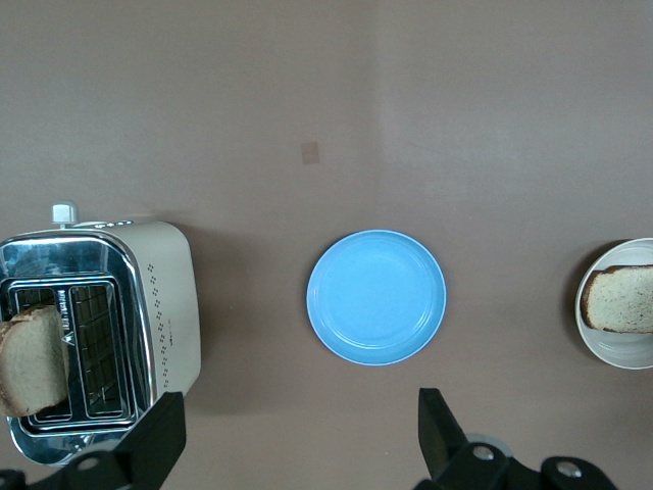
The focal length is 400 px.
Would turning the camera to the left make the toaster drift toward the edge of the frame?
No.
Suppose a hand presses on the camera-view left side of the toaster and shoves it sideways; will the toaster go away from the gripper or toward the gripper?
Toward the gripper.
